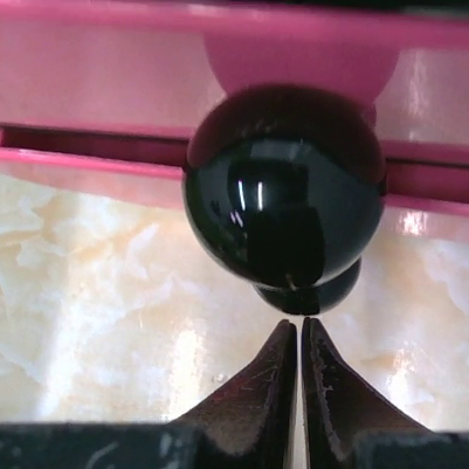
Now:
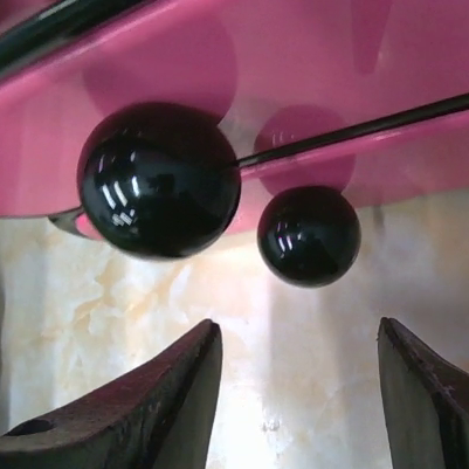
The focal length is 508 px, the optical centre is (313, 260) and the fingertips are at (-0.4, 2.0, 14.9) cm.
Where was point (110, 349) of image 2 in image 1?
[44, 284]
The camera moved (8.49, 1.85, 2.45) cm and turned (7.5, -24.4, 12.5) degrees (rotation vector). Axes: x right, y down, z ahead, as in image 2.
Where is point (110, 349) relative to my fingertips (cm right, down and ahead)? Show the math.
Match in image 1: (44, 284)
Lens distortion: small
Without the rotation = (44, 284) rotated by (-7.5, 24.4, -12.5) degrees = (295, 376)
Parallax in x = 295 - 110 = 185 px
Pixels from centre = 295 - 313 = -18 px
Depth = (focal length * move right - pixels from centre * move ahead) / parallax = (508 * 8.49 - (-18) * 2.45) / 185 = (4312.92 - (-44.1)) / 185 = 4357.02 / 185 = 23.6 cm
Right of the camera = (x - centre x) * depth / focal length = (110 - 313) * 23.6 / 508 = -9.4 cm
Down from the camera = (y - centre y) * depth / focal length = (349 - 260) * 23.6 / 508 = 4.1 cm
Offset = (right, down, depth) - fingertips = (-9.4, 4.1, 23.6) - (-0.4, 2.0, 14.9) = (-9.0, 2.1, 8.7) cm
Between the fingers? no
